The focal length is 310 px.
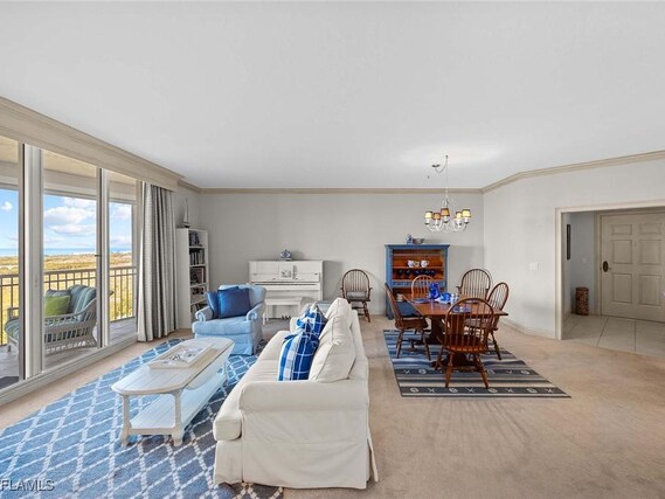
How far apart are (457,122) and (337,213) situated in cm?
366

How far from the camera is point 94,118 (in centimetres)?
305

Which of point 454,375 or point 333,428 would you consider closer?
point 333,428

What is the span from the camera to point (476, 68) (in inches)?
79.9

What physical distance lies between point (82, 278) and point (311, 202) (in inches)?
149

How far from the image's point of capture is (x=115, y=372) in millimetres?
3640

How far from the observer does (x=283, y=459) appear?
6.08ft

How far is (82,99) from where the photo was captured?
8.74 feet

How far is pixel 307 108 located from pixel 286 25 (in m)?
0.97

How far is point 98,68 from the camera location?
2.17 metres

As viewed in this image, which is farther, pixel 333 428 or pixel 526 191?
pixel 526 191

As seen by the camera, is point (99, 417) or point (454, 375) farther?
point (454, 375)

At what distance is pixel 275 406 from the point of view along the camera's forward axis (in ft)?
5.98

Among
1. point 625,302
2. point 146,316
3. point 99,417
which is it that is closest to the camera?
point 99,417

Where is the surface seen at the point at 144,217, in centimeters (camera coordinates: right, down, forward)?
(-278, -47, 476)

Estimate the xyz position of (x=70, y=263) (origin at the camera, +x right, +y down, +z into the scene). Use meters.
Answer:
(-3.08, 0.17, 3.83)

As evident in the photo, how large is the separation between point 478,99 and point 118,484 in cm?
364

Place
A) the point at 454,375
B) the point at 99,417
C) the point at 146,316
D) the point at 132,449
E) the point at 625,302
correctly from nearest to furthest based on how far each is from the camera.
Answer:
the point at 132,449 → the point at 99,417 → the point at 454,375 → the point at 146,316 → the point at 625,302

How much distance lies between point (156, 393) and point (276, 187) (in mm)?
4558

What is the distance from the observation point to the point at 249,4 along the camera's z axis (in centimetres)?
158

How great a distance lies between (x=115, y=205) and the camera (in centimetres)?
447

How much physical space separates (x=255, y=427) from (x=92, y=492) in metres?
1.03

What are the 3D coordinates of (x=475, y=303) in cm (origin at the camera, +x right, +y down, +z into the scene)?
(158, 59, 335)
